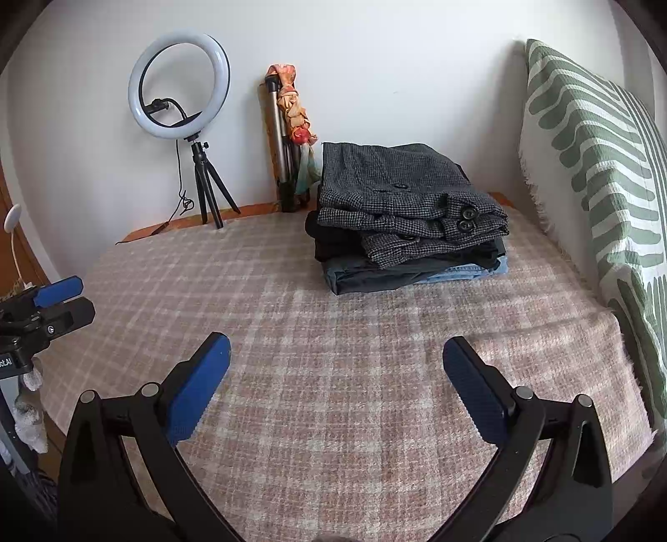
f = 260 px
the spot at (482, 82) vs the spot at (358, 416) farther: The spot at (482, 82).
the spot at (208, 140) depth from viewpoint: 0.514 metres.
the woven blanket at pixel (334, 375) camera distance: 0.236 metres.
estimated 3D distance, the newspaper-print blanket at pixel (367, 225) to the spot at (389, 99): No newspaper-print blanket in view.
